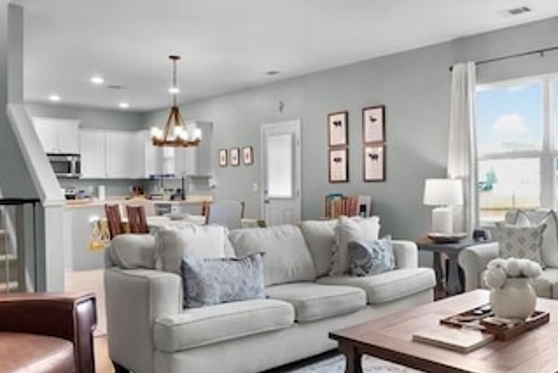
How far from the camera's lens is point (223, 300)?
3.06m

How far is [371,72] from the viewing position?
637 cm

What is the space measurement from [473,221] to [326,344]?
104 inches

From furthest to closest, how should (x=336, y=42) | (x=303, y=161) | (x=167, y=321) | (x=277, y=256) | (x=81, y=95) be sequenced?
(x=81, y=95)
(x=303, y=161)
(x=336, y=42)
(x=277, y=256)
(x=167, y=321)

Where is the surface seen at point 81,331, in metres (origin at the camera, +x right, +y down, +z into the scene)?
(-0.88, 0.66, 2.52)

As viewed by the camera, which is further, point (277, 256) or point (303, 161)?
point (303, 161)

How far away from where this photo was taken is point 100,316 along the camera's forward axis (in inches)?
190

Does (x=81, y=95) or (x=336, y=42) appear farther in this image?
(x=81, y=95)

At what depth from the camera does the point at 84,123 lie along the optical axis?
425 inches

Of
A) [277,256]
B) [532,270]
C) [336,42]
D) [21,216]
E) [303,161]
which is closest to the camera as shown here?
[532,270]

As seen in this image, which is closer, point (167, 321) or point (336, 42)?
point (167, 321)

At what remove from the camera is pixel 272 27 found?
524 centimetres

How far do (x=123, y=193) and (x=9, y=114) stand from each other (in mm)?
6588

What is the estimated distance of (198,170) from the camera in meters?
9.89

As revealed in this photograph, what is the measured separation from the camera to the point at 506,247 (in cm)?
395

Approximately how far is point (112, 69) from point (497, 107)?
16.5ft

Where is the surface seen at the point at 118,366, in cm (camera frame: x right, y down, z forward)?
(-94, 109, 330)

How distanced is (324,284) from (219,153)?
233 inches

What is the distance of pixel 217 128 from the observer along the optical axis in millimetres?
9373

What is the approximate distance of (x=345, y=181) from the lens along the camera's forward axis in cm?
679

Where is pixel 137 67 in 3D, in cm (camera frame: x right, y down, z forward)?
(-181, -157, 723)

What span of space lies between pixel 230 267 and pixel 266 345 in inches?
20.1

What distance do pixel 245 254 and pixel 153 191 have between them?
820 cm
